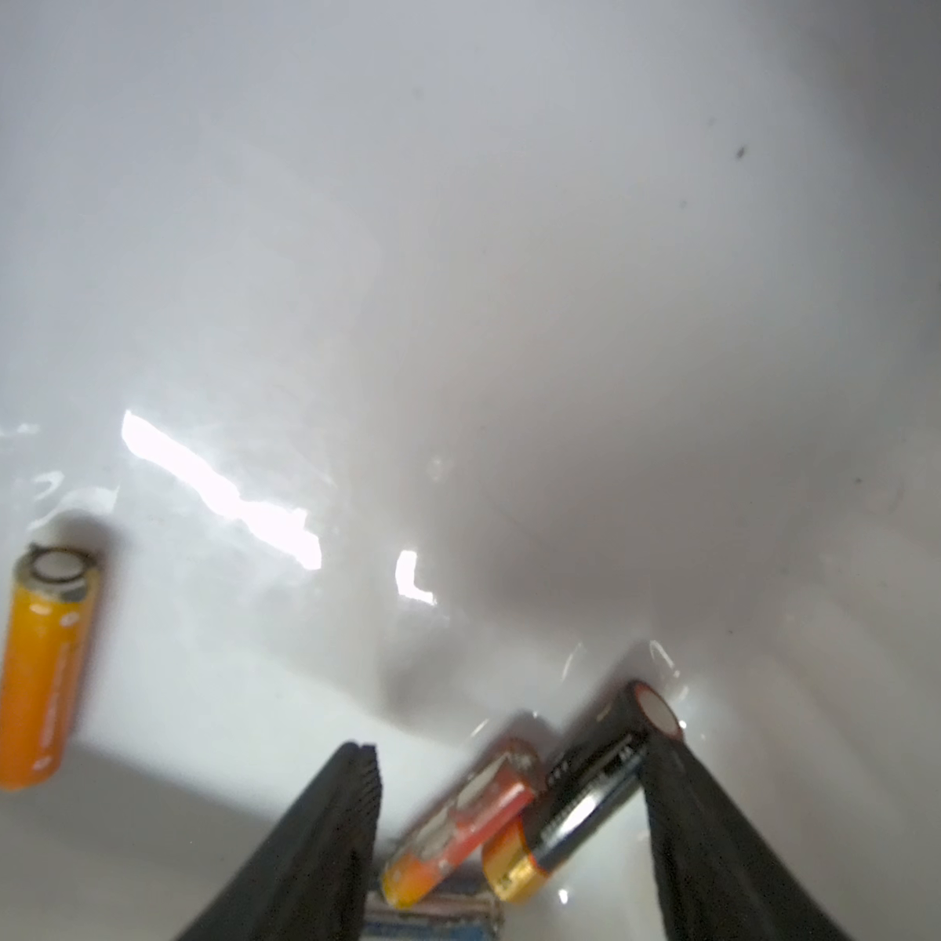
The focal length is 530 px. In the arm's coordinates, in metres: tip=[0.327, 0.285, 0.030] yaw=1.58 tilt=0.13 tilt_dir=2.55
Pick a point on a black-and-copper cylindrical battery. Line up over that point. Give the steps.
Black-and-copper cylindrical battery: at (595, 772)
Going straight down, the gripper lands at: (513, 717)
Error right in the image ≈ 0.016 m
Error up in the image ≈ -0.010 m
Image right, in the arm's axes = (cos(yaw), sin(yaw)) = (cos(1.58), sin(1.58)) = (-0.009, 1.000)
Image up, in the arm's axes = (-sin(yaw), cos(yaw)) = (-1.000, -0.009)
Move = error right × image right + error up × image up = 0.016 × (-0.009, 1.000) + (-0.010) × (-1.000, -0.009) = (0.010, 0.016) m
Goal = tip + move = (0.327, 0.285) + (0.010, 0.016) = (0.337, 0.301) m
Length of the move = √(0.010² + 0.016²) = 0.019 m
Lined up before moving (within 0.02 m)? 0.019 < 0.02, so yes
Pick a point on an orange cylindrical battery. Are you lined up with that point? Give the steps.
Orange cylindrical battery: at (56, 576)
Going straight down, the gripper lands at: (513, 717)
Error right in the image ≈ -0.074 m
Error up in the image ≈ 0.035 m
Image right, in the arm's axes = (cos(yaw), sin(yaw)) = (cos(1.58), sin(1.58)) = (-0.009, 1.000)
Image up, in the arm's axes = (-sin(yaw), cos(yaw)) = (-1.000, -0.009)
Move = error right × image right + error up × image up = -0.074 × (-0.009, 1.000) + 0.035 × (-1.000, -0.009) = (-0.034, -0.074) m
Goal = tip + move = (0.327, 0.285) + (-0.034, -0.074) = (0.293, 0.211) m
Length of the move = √((-0.034)² + (-0.074)²) = 0.081 m
Lined up (within 0.02 m)? 0.081 ≥ 0.02, so no
